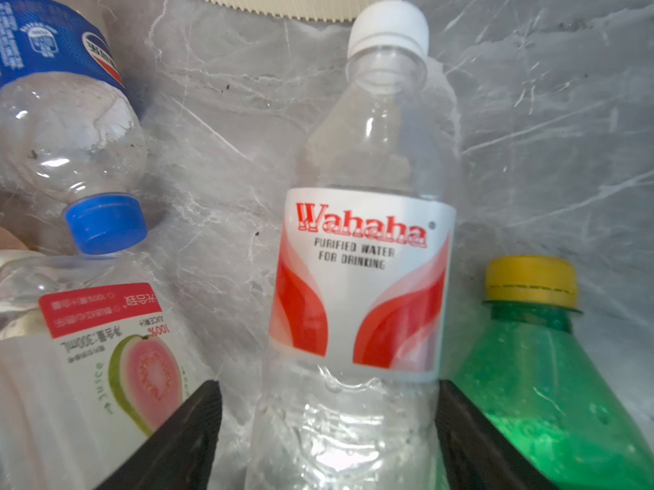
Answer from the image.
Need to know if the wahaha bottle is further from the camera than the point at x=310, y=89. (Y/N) N
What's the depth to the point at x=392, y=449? 7.6 cm
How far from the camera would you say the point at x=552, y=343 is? 9.6 cm
